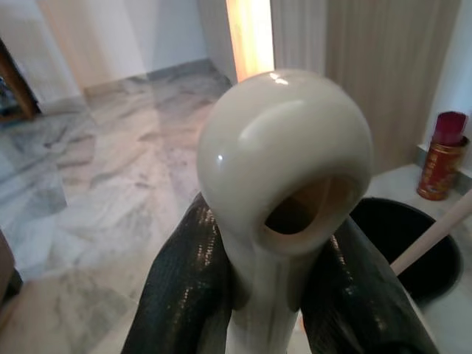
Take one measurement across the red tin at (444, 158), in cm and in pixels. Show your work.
Real span ≈ 32.0 cm
Edge pixels: (432, 200), (458, 112)
Span in pixels = √((458 − 432)² + (200 − 112)²) = 92 px
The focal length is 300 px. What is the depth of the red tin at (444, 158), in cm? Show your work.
Distance from the camera = focal length × real span / span in pixels = 300 × 32.0 / 92 = 104.3 cm
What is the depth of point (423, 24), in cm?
92.4
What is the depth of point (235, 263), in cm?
6.2
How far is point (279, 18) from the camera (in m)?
1.11
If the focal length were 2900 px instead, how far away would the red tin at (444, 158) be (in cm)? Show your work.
Distance from the camera = focal length × real span / span in pixels = 2900 × 32.0 / 92 = 1008.7 cm
